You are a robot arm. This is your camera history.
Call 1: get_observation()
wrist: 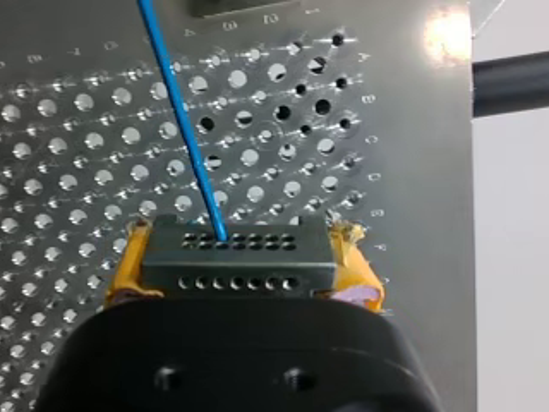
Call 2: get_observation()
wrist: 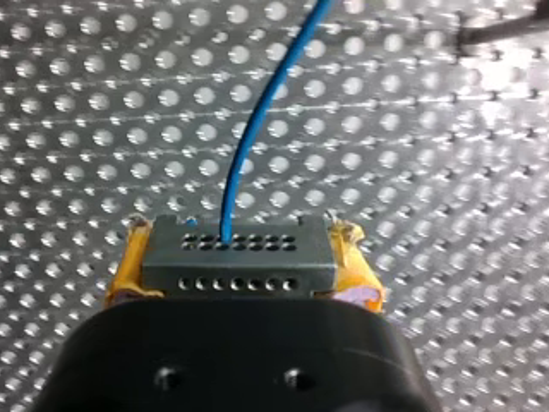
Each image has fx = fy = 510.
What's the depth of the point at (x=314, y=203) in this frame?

About 300 mm.

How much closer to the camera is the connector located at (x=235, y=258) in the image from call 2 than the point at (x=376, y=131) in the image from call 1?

172 mm.

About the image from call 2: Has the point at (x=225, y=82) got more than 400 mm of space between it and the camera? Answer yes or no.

No.

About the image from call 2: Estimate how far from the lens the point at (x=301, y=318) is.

About 84 mm.

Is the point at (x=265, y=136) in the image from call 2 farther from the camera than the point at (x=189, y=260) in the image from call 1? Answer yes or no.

Yes.

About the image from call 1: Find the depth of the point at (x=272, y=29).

About 273 mm.

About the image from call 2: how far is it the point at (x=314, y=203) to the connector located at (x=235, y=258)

About 188 mm.

